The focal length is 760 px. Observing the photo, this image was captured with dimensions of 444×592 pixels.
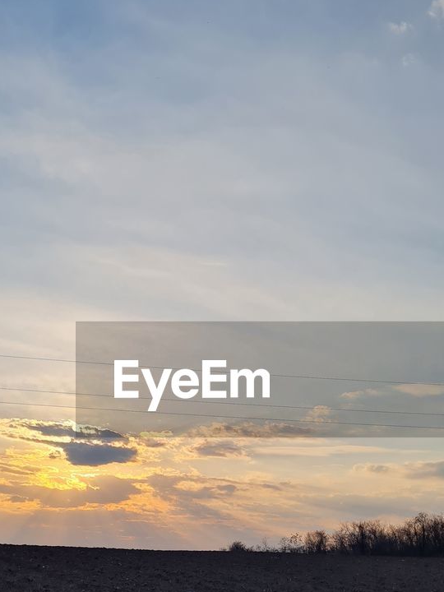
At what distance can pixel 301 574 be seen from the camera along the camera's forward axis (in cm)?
4287

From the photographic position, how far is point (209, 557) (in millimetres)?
57744

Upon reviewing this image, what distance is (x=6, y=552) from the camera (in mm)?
49794

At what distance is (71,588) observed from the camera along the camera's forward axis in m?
28.1

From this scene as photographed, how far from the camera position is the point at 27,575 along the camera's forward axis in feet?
110

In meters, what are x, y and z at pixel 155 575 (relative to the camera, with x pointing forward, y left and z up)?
(36.92, 3.34, -14.20)

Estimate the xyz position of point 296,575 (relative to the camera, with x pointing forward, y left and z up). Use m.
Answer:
(42.15, -4.28, -16.07)

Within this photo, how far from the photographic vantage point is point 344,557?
65.9 m

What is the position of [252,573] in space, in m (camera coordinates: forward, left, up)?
(41.86, -1.73, -15.89)

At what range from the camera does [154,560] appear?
164 ft

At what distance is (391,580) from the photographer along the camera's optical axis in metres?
38.7

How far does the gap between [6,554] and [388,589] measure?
88.1 ft

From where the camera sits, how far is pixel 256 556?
6219 centimetres

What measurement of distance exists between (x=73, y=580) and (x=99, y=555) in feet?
70.5

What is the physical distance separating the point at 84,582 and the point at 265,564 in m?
23.9
